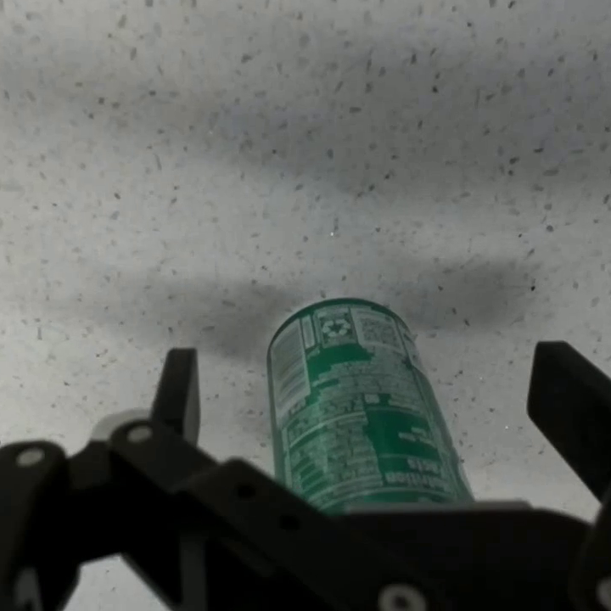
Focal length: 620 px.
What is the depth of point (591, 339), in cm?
23.1
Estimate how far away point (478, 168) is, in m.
0.191
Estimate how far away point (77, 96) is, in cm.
17.7
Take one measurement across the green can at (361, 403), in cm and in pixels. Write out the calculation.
Physical size ≈ 5.2 cm
Edges: (269, 408), (437, 400)
Apparent size = √((437 − 269)² + (408 − 400)²) = 168 px
